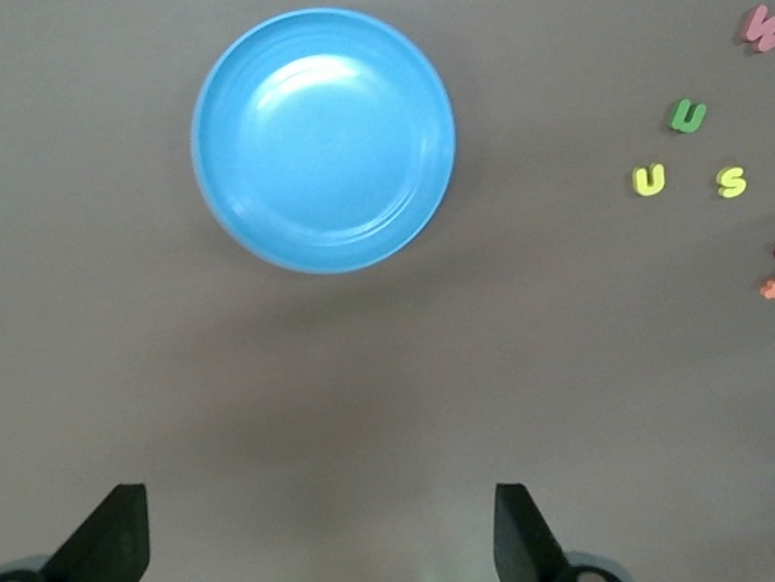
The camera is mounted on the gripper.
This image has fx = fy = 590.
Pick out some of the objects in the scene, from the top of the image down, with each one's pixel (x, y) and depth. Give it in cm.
1. blue plate: [322, 140], 46.2 cm
2. yellow letter u: [646, 181], 48.7 cm

